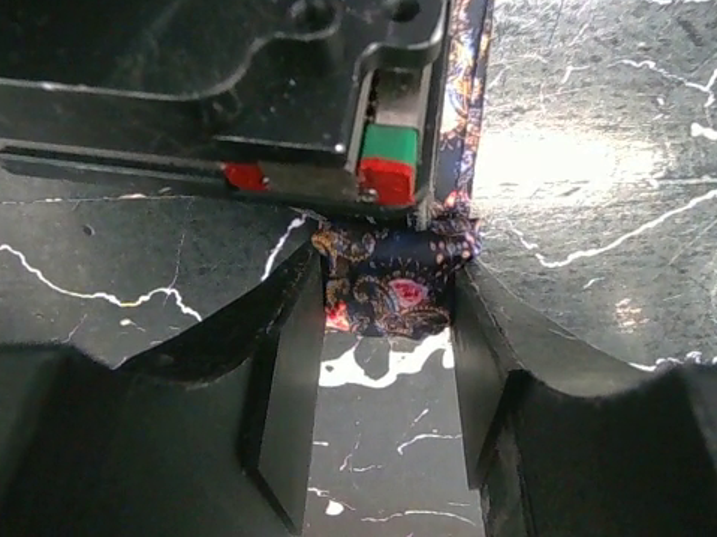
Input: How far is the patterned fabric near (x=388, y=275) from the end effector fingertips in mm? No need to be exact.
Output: 22 millimeters
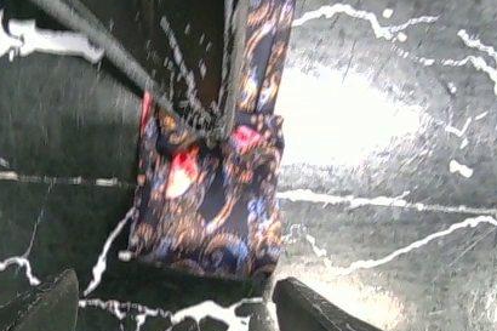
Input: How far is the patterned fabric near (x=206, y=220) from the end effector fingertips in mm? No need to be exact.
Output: 30 millimeters
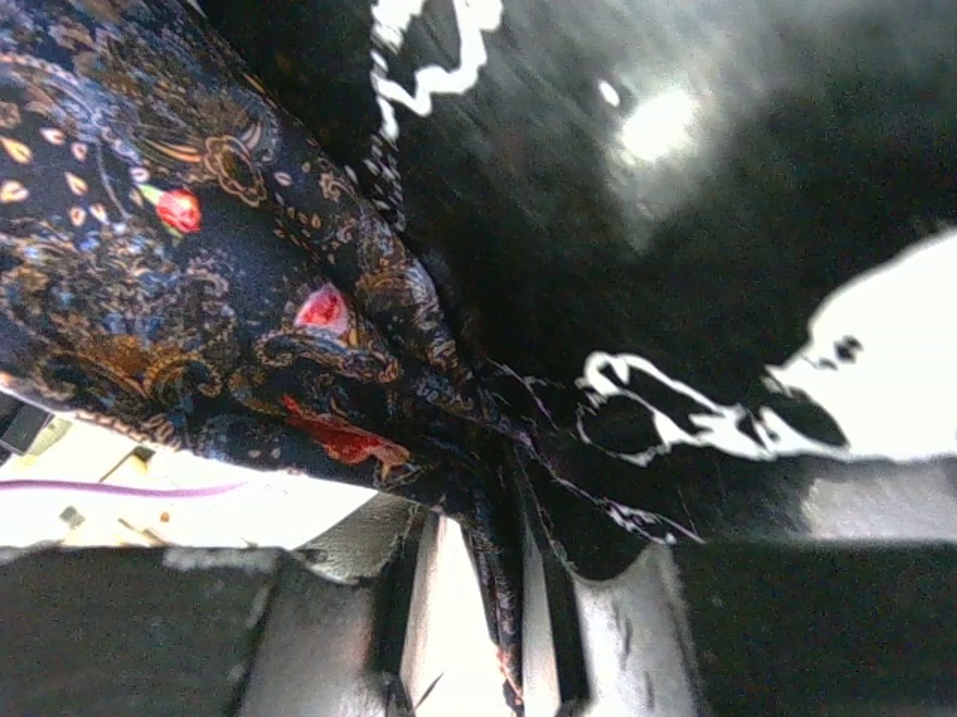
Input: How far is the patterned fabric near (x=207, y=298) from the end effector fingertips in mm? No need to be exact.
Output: 77 millimeters
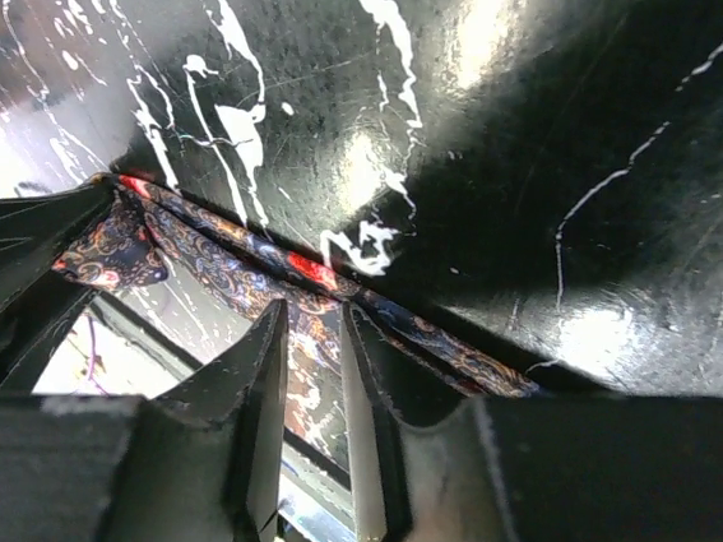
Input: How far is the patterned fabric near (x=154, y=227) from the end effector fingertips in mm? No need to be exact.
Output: 94 millimeters
